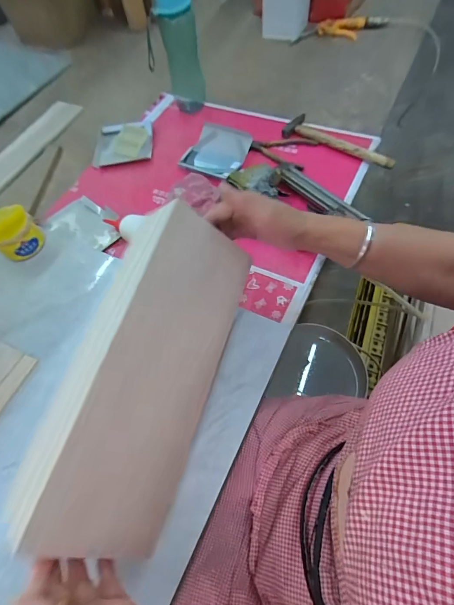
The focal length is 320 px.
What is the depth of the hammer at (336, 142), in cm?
68.7
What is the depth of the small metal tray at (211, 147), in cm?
70.7
